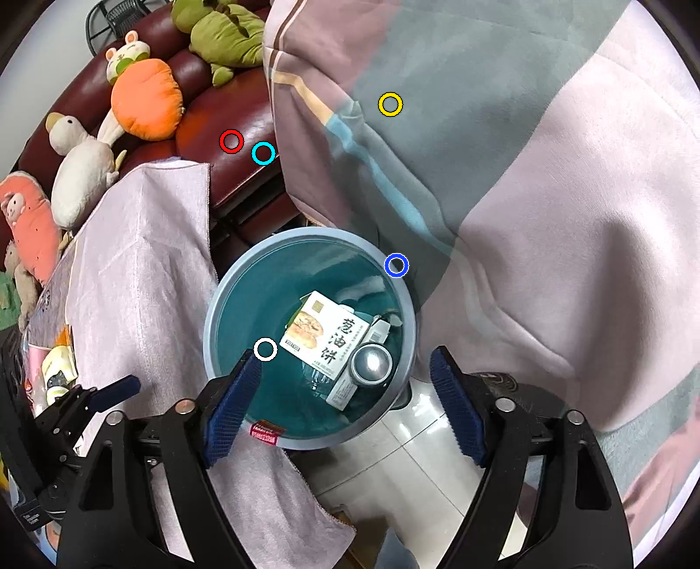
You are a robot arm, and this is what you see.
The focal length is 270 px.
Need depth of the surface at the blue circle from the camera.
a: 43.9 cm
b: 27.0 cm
b: 27.0 cm
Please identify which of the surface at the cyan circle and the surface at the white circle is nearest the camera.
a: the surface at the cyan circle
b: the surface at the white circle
b: the surface at the white circle
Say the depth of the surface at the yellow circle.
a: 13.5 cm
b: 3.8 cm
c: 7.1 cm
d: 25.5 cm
a: 13.5 cm
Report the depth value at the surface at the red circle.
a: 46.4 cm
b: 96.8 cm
a: 46.4 cm
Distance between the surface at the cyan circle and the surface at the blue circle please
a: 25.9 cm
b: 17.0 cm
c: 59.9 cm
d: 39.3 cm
d: 39.3 cm
